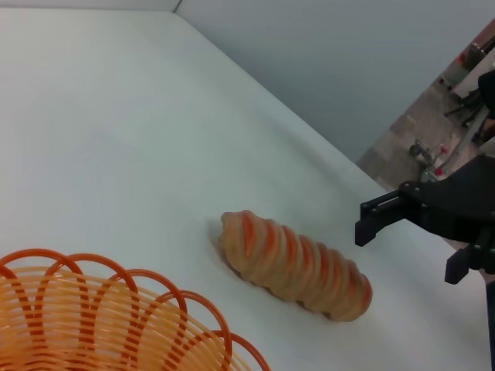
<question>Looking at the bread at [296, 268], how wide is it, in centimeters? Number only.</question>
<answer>5.2</answer>
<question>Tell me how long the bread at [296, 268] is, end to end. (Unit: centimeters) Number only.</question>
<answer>12.9</answer>
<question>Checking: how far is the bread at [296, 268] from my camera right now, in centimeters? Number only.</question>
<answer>41.5</answer>
